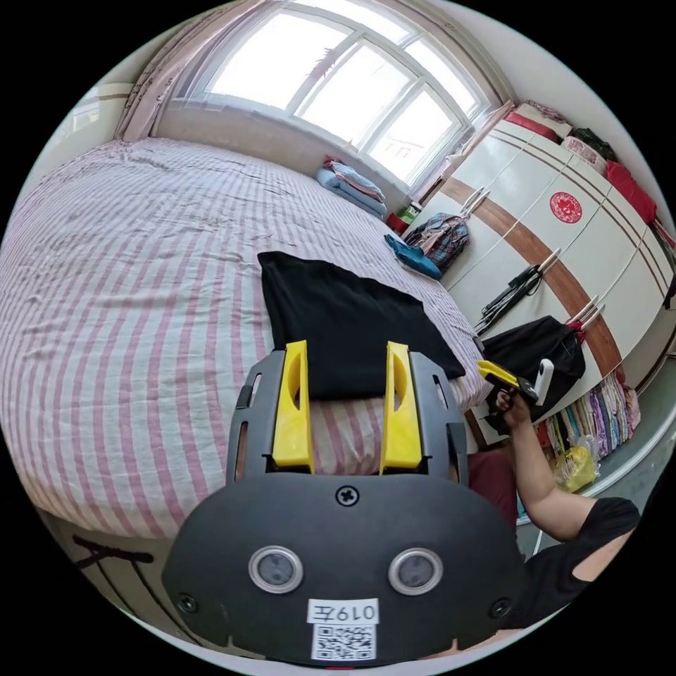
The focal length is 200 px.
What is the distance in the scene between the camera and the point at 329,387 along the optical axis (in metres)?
0.317

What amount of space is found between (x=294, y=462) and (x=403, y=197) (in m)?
3.049

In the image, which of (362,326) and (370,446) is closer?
(370,446)

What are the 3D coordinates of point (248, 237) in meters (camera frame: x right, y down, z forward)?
(-0.258, -0.294, 0.483)

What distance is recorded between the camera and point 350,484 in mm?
48

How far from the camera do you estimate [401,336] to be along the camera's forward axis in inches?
21.55

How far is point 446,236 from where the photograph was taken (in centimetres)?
170.6

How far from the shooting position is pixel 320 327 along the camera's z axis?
1.310 feet

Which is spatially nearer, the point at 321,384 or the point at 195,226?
the point at 321,384

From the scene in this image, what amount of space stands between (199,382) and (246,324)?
135 mm

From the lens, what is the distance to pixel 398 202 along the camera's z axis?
2227mm

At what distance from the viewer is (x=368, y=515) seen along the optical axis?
0.040 m

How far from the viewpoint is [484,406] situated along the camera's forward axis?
155.8cm

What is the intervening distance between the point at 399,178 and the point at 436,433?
3.266 m

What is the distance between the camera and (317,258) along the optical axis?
0.590m

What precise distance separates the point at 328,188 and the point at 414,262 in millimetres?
1110

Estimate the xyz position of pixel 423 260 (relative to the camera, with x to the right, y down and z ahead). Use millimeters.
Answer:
(559, -546, 1198)

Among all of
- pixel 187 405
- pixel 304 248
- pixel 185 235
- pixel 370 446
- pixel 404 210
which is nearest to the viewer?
pixel 187 405

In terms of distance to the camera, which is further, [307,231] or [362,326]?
[307,231]

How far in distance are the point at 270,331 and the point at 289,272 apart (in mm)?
164

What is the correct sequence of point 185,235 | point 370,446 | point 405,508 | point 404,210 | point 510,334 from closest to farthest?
point 405,508 < point 370,446 < point 185,235 < point 510,334 < point 404,210

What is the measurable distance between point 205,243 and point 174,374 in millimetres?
344

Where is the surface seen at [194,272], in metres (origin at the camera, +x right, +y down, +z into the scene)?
(-0.289, -0.137, 0.318)
